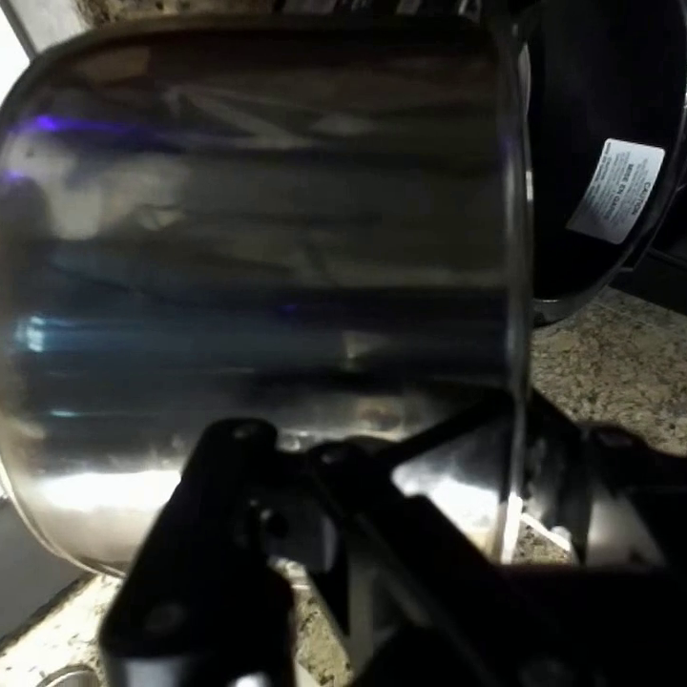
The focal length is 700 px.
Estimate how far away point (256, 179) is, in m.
0.145
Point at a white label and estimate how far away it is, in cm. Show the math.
Location: (617, 192)
Edge pixels: (595, 238), (638, 144)
Size in pixels = √((638 − 595)² + (238 − 144)²) = 103 px
Actual size ≈ 6.9 cm
Distance from the camera = focal length × actual size / size in pixels = 700 × 6.9 / 103 = 46.9 cm
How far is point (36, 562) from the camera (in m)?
0.556
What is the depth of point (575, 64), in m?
0.468
